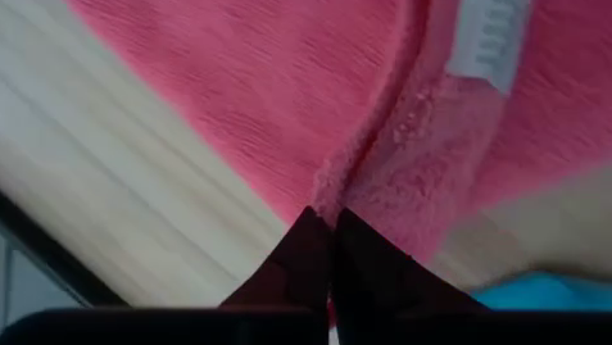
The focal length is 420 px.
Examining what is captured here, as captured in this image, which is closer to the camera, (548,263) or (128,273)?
(548,263)

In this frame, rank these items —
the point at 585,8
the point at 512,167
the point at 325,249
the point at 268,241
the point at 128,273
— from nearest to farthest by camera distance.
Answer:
the point at 325,249 < the point at 585,8 < the point at 512,167 < the point at 268,241 < the point at 128,273

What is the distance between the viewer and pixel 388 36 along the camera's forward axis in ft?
0.41

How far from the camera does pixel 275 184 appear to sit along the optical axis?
171 millimetres

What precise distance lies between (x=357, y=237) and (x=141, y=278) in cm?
26.3

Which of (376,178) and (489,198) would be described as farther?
(489,198)

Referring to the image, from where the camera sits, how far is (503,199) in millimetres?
144

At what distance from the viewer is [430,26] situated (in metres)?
0.12

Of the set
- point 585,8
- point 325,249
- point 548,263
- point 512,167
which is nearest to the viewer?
point 325,249

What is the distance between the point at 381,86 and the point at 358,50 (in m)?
0.01

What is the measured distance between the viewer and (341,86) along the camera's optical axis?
0.14 metres

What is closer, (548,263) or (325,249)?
(325,249)

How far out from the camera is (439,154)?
0.413 ft

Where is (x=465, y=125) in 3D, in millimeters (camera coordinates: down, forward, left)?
(-14, 125, -48)

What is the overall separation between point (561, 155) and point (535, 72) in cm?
2.9

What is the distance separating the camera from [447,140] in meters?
0.12

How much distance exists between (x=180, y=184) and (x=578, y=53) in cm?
18.7

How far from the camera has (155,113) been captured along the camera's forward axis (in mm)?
207

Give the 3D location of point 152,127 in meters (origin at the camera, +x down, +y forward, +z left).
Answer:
(-0.023, 0.213, 0.080)

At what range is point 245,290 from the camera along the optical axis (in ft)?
0.21

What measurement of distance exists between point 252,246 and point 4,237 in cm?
24.0

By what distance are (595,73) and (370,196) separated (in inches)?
2.75

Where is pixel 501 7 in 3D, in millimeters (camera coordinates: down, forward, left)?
(-44, 110, -52)
